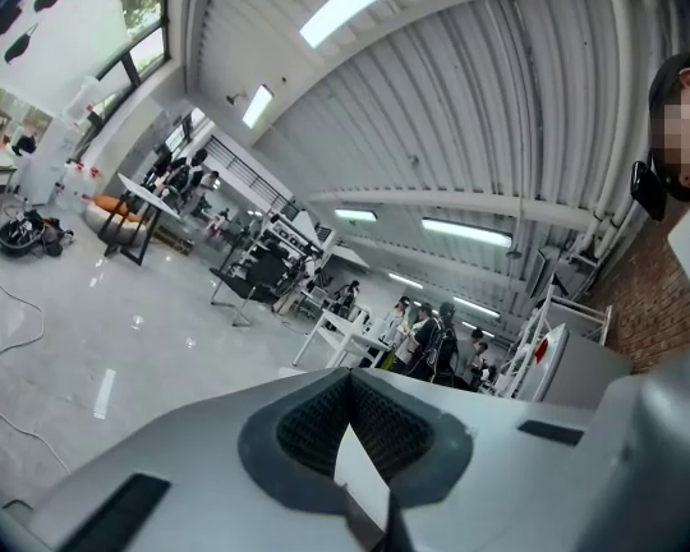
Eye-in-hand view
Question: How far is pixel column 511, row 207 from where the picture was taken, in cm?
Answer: approximately 165 centimeters

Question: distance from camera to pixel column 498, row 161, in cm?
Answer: approximately 147 centimeters

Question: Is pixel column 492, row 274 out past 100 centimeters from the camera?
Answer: yep

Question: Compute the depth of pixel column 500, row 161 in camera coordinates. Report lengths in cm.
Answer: approximately 146 centimeters

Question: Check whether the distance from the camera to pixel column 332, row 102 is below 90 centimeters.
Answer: nope

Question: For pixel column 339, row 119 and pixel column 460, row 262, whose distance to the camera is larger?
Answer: pixel column 460, row 262

